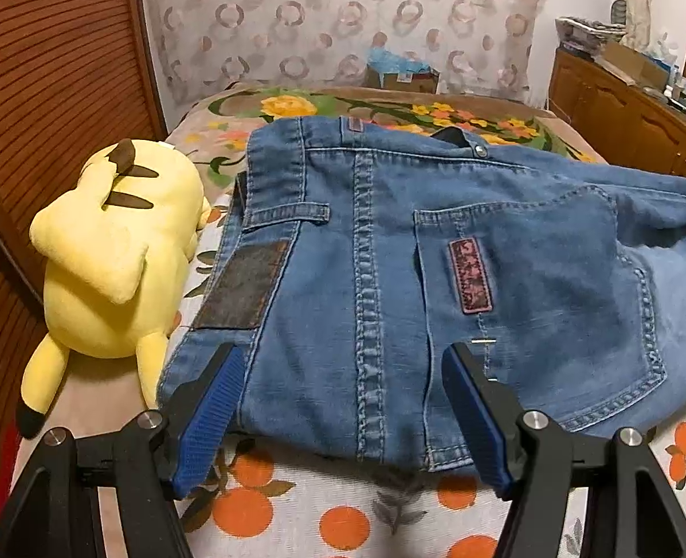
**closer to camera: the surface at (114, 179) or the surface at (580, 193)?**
The surface at (580, 193) is in front.

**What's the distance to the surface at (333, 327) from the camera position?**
0.157 meters, roughly.

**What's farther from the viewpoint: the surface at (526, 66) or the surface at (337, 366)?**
That would be the surface at (526, 66).

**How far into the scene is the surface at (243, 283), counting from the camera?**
Depth: 0.186 meters.

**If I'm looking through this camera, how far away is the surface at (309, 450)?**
Maybe 0.134 meters.

